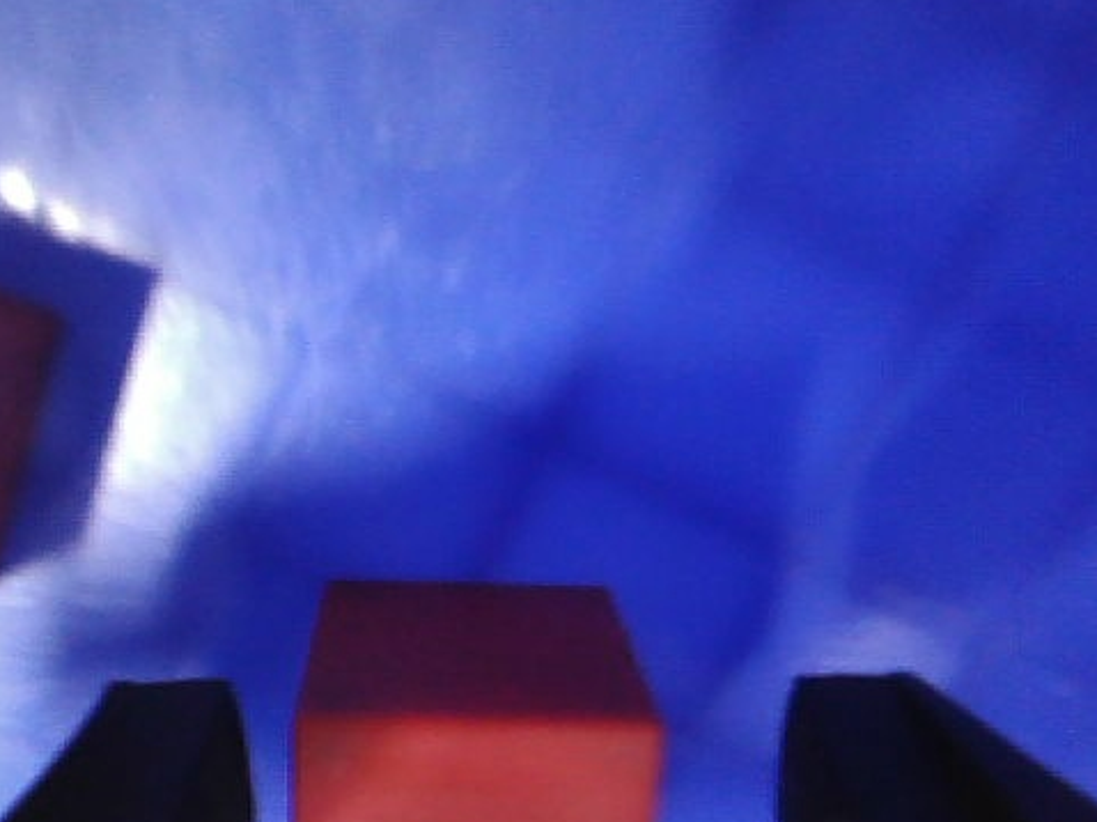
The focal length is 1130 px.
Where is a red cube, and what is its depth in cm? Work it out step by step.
Location: (480, 729)
Edges: (294, 803), (655, 803)
Apparent size = 655 - 294 = 361 px
Real size ~ 3.2 cm
Depth = focal length * real size / apparent size = 1130 * 3.2 / 361 = 10.0 cm
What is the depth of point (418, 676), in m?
0.109
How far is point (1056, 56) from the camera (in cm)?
11.3
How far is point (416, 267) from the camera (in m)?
0.116
